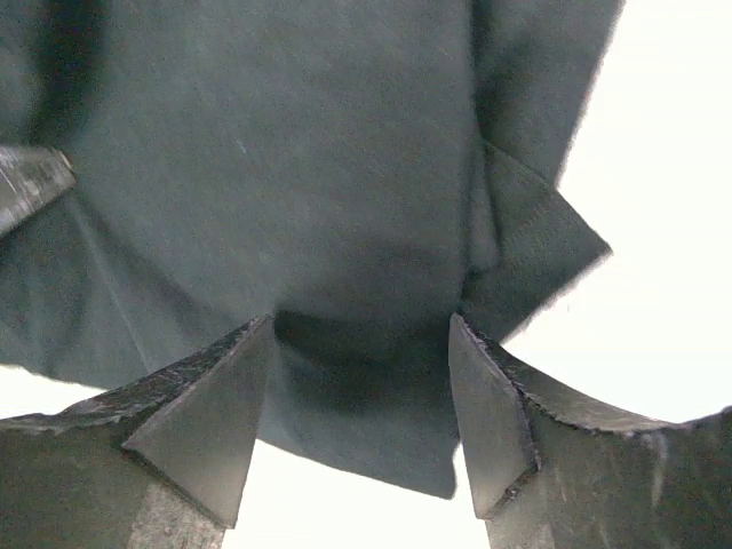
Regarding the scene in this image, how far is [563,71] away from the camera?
0.362 feet

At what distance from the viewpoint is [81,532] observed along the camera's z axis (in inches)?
2.34

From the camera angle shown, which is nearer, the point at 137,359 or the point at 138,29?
the point at 138,29

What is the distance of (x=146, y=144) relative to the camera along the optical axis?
13.8 centimetres

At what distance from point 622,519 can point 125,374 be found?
0.178m

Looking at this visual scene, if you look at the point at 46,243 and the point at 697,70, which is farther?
the point at 46,243

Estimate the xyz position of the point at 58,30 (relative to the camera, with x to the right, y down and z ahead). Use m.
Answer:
(-0.091, -0.070, 0.128)

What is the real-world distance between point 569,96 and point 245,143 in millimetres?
87

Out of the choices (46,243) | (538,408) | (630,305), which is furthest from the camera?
(46,243)

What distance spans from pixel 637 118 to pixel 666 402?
9.2 centimetres

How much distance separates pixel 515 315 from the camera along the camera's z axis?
0.133 metres

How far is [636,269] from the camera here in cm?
13.4

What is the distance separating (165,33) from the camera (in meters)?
0.124

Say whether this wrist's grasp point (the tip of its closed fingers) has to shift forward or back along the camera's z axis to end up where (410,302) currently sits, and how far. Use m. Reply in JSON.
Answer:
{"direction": "back", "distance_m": 0.018}

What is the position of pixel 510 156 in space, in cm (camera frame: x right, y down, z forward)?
(3.6, -3.0, 11.8)

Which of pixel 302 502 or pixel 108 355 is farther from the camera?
pixel 302 502

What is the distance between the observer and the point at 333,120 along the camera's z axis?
117mm

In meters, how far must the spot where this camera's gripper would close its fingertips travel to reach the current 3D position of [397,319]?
0.020

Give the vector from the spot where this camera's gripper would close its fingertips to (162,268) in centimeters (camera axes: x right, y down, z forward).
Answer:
(-6.7, -2.0, 0.4)

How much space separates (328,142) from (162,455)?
82mm

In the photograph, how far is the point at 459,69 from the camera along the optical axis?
10.7cm

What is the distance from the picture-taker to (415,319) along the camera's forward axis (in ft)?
0.439

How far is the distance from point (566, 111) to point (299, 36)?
0.232 ft

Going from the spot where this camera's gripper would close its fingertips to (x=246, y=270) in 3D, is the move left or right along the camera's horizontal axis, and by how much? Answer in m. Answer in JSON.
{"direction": "left", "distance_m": 0.035}

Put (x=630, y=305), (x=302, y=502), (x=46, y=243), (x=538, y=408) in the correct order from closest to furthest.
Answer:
1. (x=538, y=408)
2. (x=630, y=305)
3. (x=46, y=243)
4. (x=302, y=502)

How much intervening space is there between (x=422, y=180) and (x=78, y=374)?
6.20 inches

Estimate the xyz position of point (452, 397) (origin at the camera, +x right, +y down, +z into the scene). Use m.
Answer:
(0.025, 0.040, 0.145)
